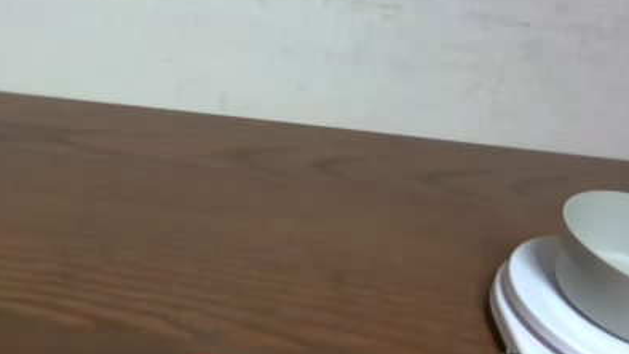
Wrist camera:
the point at (564, 142) camera depth (centimetres) = 66.5
distance the point at (284, 292) to the point at (564, 142) (centimetres) = 45.7
the point at (288, 23) to the point at (495, 31) dist (centimetres) = 22.4
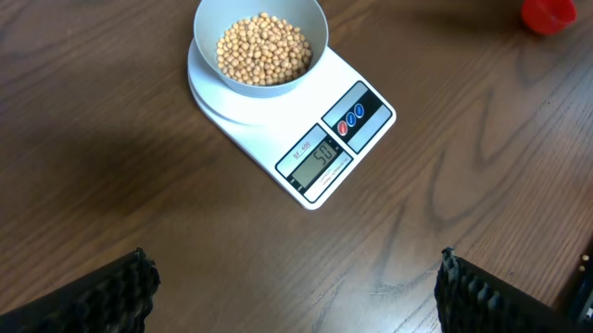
the point at (126, 289) camera depth (centimetres) = 8.4
distance the point at (221, 14) to the point at (180, 60) (centimetres) = 8.5
the point at (334, 272) to the point at (461, 27) dist (centimetres) = 36.5
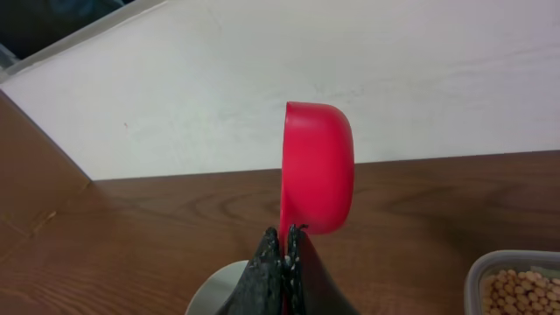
the point at (372, 213) camera depth (centimetres) = 43.2
distance the point at (378, 268) to the point at (372, 213) (centimetres) = 9.0
the point at (335, 176) to the point at (339, 19) dist (centimetres) = 35.4
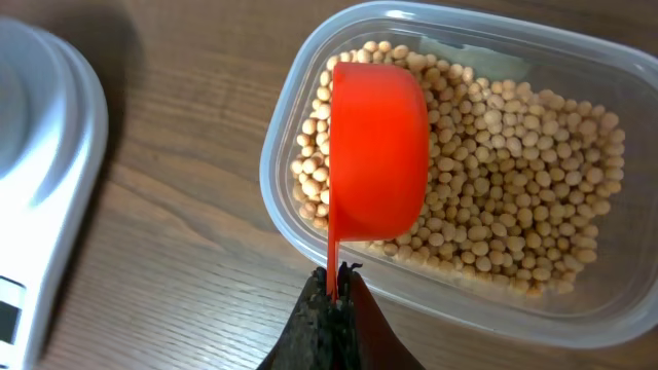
the point at (234, 325) camera depth (centimetres) = 20.8
distance the point at (234, 325) to the point at (492, 93) (centimetres) = 19.6
the point at (299, 209) to the point at (598, 299) dist (centimetres) = 12.3
